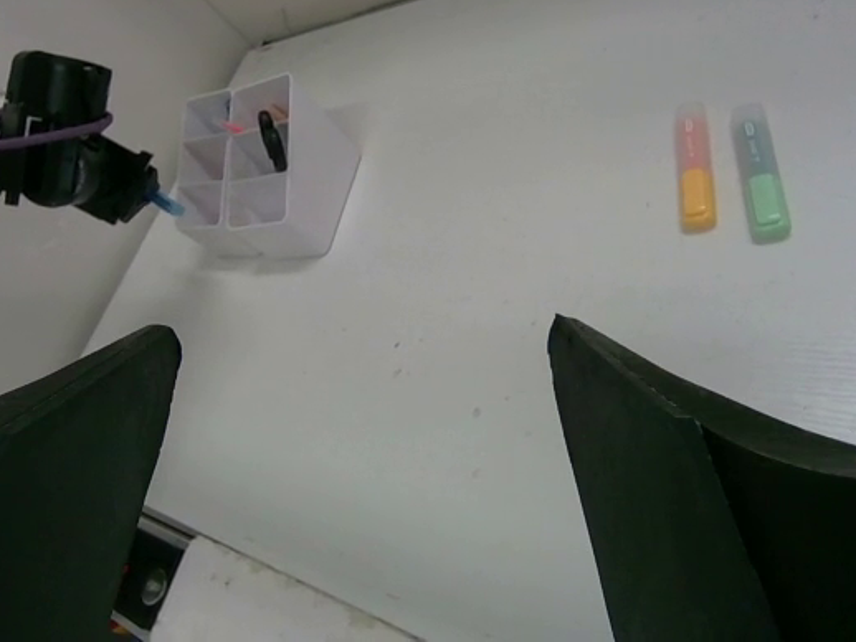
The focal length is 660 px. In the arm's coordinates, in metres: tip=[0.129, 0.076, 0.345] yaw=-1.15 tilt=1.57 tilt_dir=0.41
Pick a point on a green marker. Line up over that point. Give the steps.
Green marker: pixel (762, 184)
Where the gripper would land: (705, 601)
Error right in the image ≈ 0.119 m
Error up in the image ≈ 0.242 m
Image right, in the arm's axes = (cos(yaw), sin(yaw)) = (cos(-1.15), sin(-1.15)) = (0.408, -0.913)
Image up, in the arm's axes = (-sin(yaw), cos(yaw)) = (0.913, 0.408)
Move = error right · image right + error up · image up = 0.119 · (0.408, -0.913) + 0.242 · (0.913, 0.408) = (0.269, -0.010) m
Goal = tip + move = (0.129, 0.076) + (0.269, -0.010) = (0.398, 0.066) m
Length of the move = √(0.269² + (-0.010)²) = 0.269 m
Already lined up (within 0.02 m)? 0.269 ≥ 0.02, so no
